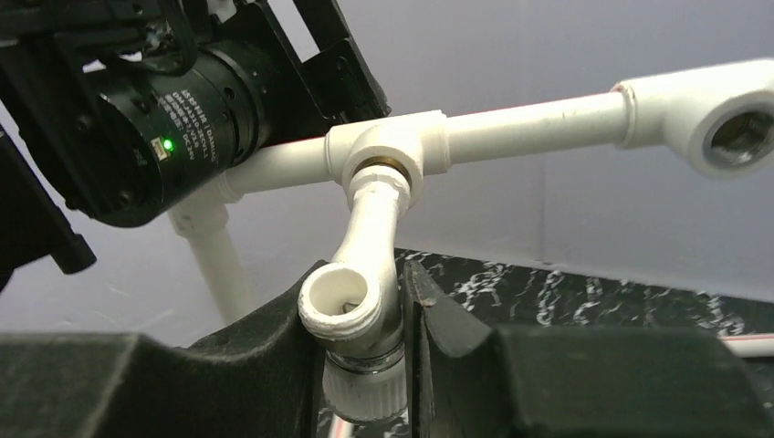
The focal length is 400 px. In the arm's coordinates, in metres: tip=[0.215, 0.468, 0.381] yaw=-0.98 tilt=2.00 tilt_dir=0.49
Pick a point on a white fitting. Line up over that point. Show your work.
White fitting: at (348, 297)
Spot straight below the gripper: (366, 269)
Offset right in the image ≈ -0.002 m
Offset up in the image ≈ -0.034 m
Image right, in the arm's axes = (cos(yaw), sin(yaw)) = (cos(-0.98), sin(-0.98)) = (0.557, -0.830)
Image up, in the arm's axes = (-sin(yaw), cos(yaw)) = (0.830, 0.557)
Move = offset right · image right + offset up · image up = -0.002 · (0.557, -0.830) + (-0.034) · (0.830, 0.557) = (-0.029, -0.017) m
New position = tip + move = (0.215, 0.468) + (-0.029, -0.017) = (0.186, 0.451) m
Length of the move = √((-0.029)² + (-0.017)²) = 0.034 m
Already lined up (within 0.02 m)? 0.034 ≥ 0.02, so no
